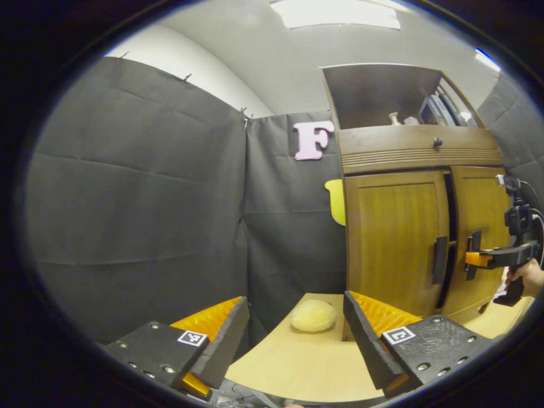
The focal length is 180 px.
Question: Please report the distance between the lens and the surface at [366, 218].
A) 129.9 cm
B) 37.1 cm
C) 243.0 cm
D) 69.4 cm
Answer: B) 37.1 cm

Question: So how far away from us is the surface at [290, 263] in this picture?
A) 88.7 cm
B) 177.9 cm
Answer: A) 88.7 cm

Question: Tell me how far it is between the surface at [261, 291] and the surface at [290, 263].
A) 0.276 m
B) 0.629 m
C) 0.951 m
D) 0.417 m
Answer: A) 0.276 m

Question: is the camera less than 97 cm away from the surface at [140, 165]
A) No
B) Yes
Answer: B) Yes

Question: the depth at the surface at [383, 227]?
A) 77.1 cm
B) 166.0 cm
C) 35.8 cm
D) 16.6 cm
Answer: C) 35.8 cm

